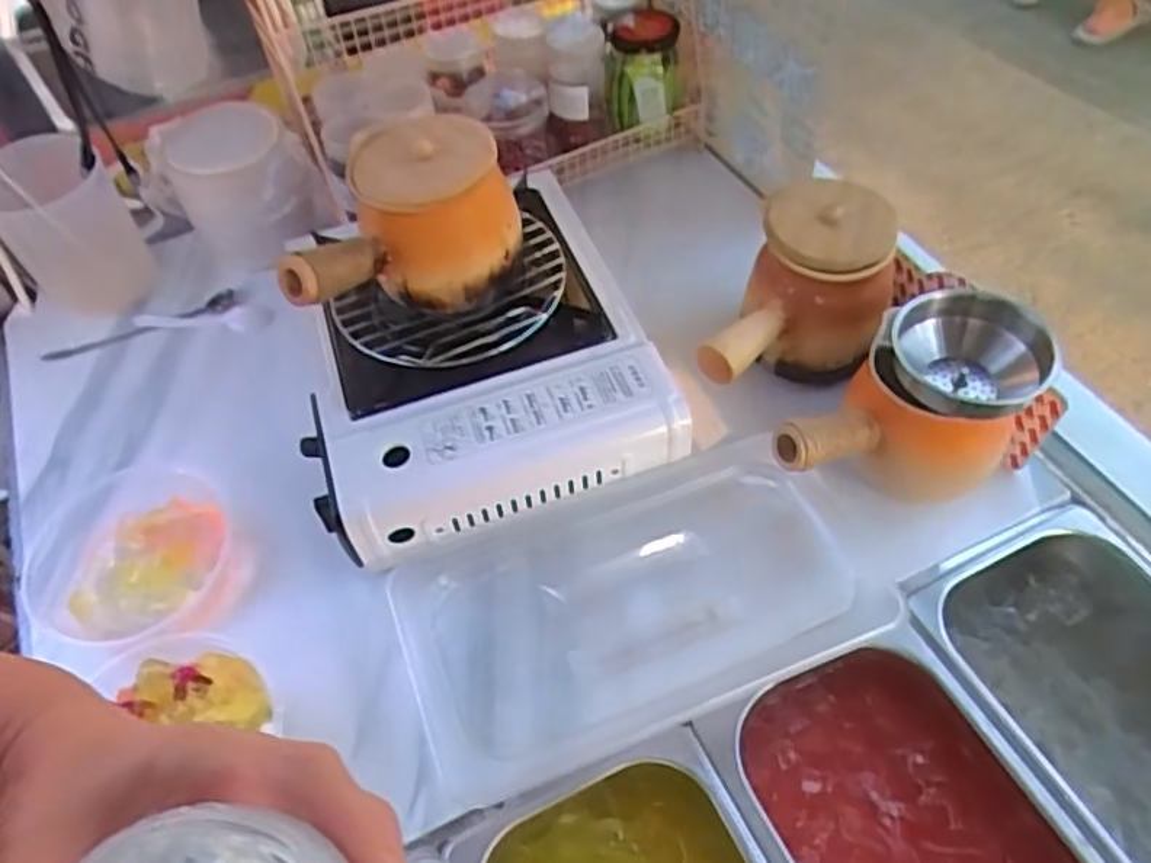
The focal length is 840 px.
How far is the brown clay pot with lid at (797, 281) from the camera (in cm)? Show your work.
Edge pixels: (818, 178), (724, 383)
Actual size ~ 18.5 cm
Size in the image = sqrt((818 - 724)**2 + (383 - 178)**2) = 226 px
Distance from the camera = focal length * actual size / size in the image = 840 * 18.5 / 226 = 68.8 cm
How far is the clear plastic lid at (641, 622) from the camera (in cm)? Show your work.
Edge pixels: (436, 774), (893, 599)
Actual size ~ 34.2 cm
Size in the image = sqrt((893 - 436)**2 + (774 - 599)**2) = 489 px
Distance from the camera = focal length * actual size / size in the image = 840 * 34.2 / 489 = 58.7 cm
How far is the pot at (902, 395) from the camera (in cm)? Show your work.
Edge pixels: (969, 288), (799, 471)
Actual size ~ 17.9 cm
Size in the image = sqrt((969 - 799)**2 + (471 - 288)**2) = 250 px
Distance from the camera = focal length * actual size / size in the image = 840 * 17.9 / 250 = 60.1 cm
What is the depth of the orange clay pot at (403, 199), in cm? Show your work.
Edge pixels: (281, 260), (515, 260)
Actual size ~ 16.8 cm
Size in the image = 515 - 281 = 234 px
Distance from the camera = focal length * actual size / size in the image = 840 * 16.8 / 234 = 60.3 cm
